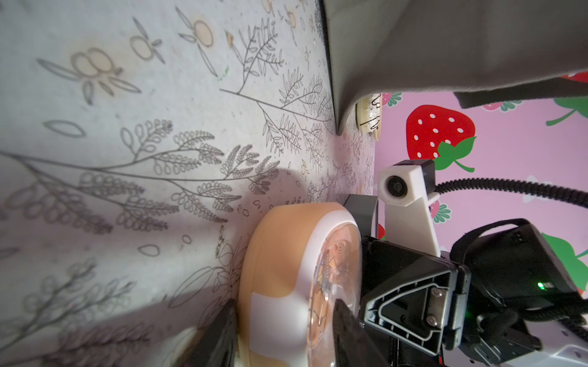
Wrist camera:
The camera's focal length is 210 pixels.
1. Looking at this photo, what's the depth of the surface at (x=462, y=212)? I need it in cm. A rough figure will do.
57 cm.
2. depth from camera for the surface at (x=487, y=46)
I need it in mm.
160 mm.
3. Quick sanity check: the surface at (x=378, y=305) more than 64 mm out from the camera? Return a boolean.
True
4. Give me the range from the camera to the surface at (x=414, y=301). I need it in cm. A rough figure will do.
16 cm.
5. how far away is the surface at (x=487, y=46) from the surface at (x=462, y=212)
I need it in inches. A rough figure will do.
22 in.
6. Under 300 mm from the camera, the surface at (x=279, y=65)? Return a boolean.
True
